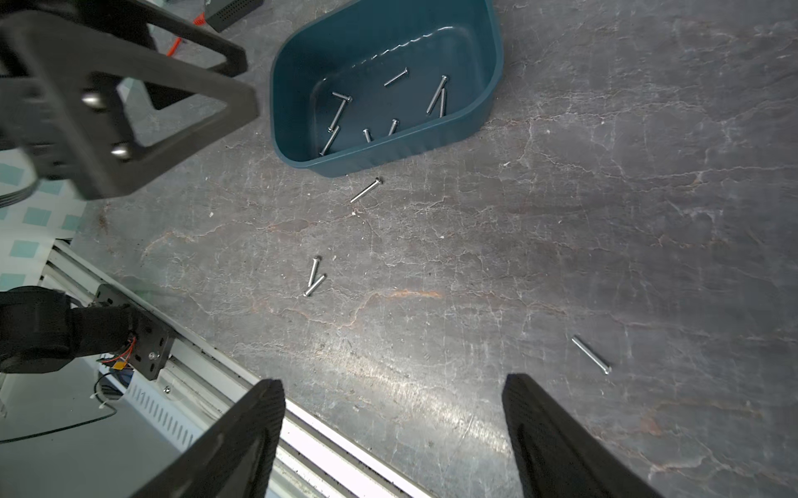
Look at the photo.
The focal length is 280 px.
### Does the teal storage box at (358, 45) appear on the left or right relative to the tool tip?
left

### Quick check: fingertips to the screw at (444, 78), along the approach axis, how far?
29.3 centimetres

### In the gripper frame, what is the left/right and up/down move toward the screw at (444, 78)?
5.5 centimetres right / 10.0 centimetres up

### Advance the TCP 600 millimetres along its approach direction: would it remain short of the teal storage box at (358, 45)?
no

